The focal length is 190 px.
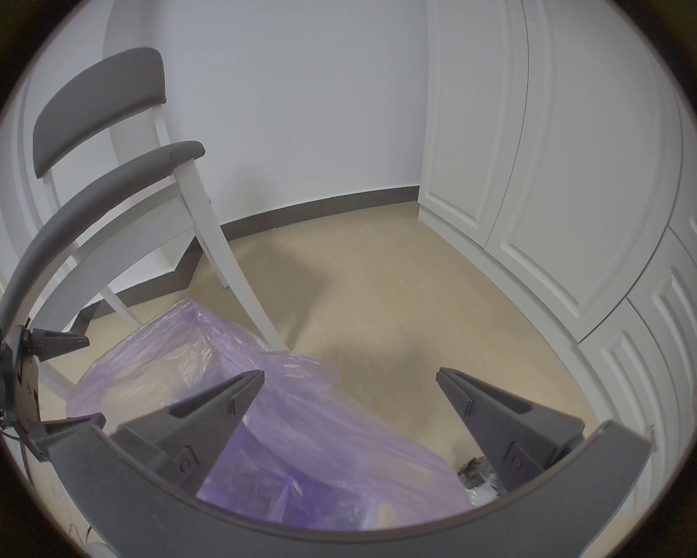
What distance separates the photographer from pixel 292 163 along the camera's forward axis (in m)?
0.717

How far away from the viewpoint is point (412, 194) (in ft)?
3.302

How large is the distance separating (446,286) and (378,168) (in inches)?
26.26

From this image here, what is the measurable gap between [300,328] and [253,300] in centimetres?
21.7

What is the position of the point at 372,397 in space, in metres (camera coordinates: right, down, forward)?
(0.050, 0.243, 0.346)

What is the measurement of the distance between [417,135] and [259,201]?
845 millimetres

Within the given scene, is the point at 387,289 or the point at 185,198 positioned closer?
the point at 185,198

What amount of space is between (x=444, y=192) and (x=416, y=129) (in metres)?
0.431

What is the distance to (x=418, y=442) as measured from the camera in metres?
0.272

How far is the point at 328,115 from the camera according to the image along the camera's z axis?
622 millimetres

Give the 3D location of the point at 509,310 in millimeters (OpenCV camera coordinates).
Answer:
(495, 94, 461)

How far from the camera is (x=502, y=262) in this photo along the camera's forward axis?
47.6cm

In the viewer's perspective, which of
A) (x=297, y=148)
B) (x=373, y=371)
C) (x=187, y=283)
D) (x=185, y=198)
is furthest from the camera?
(x=297, y=148)

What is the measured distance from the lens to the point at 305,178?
780mm

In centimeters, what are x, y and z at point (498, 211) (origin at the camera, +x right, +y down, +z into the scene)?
(44.4, -20.0, 44.2)

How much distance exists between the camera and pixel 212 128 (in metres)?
0.501

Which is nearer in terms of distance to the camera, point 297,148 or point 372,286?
point 372,286

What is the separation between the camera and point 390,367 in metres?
0.391

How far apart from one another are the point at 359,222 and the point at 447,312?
57.1cm

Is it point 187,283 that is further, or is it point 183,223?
point 187,283

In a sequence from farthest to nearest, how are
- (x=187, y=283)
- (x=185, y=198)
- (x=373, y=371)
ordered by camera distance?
(x=187, y=283) > (x=373, y=371) > (x=185, y=198)

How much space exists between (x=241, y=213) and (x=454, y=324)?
3.120 ft

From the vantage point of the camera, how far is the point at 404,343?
16.92 inches
